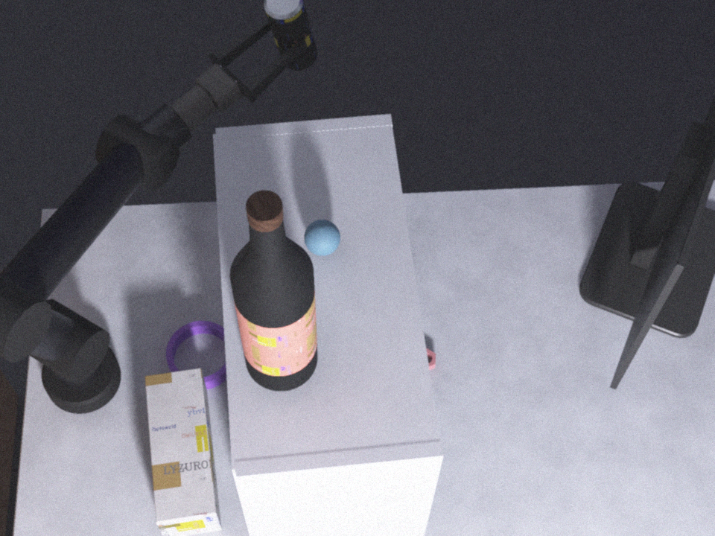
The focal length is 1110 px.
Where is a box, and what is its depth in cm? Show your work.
Pixel: (182, 453)
Edges: (151, 456), (212, 449)
Size in pixels = √((212 - 151)² + (456 - 449)²) = 61 px
Physical size ≈ 7.5 cm
Distance from the camera = focal length × physical size / size in pixels = 1110 × 7.5 / 61 = 136.5 cm
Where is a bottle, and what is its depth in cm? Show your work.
Pixel: (274, 299)
Edges: (232, 292), (314, 288)
Size in pixels = √((314 - 232)² + (292 - 288)²) = 82 px
Physical size ≈ 7.3 cm
Distance from the camera = focal length × physical size / size in pixels = 1110 × 7.3 / 82 = 98.8 cm
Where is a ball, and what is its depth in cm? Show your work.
Pixel: (322, 237)
Edges: (322, 219), (322, 255)
Size in pixels = 255 - 219 = 36 px
Physical size ≈ 3.9 cm
Distance from the camera = focal length × physical size / size in pixels = 1110 × 3.9 / 36 = 120.2 cm
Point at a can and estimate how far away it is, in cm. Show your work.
Pixel: (291, 30)
Edges: (274, 37), (310, 27)
Size in pixels = √((310 - 274)² + (37 - 27)²) = 37 px
Physical size ≈ 5.2 cm
Distance from the camera = focal length × physical size / size in pixels = 1110 × 5.2 / 37 = 156.0 cm
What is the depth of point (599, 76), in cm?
265.5
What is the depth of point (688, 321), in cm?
153.3
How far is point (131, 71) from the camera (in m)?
2.645
